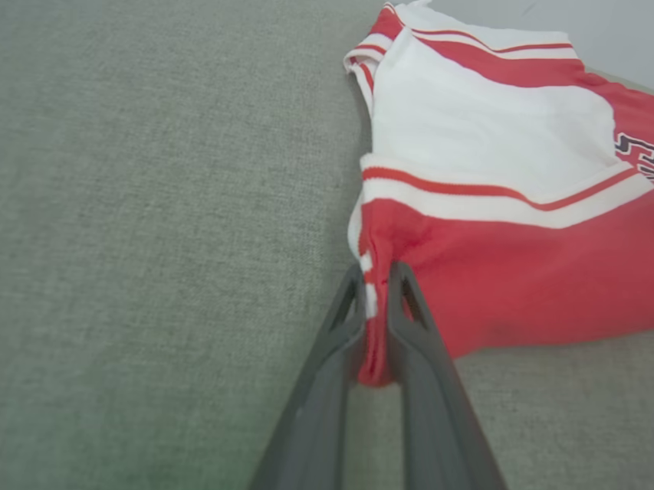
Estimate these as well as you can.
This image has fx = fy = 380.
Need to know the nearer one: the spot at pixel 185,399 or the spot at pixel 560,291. The spot at pixel 185,399
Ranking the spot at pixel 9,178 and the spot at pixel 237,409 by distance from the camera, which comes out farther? The spot at pixel 9,178
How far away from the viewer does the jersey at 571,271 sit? About 13.7 centimeters
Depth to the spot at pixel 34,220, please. About 12.7 centimeters
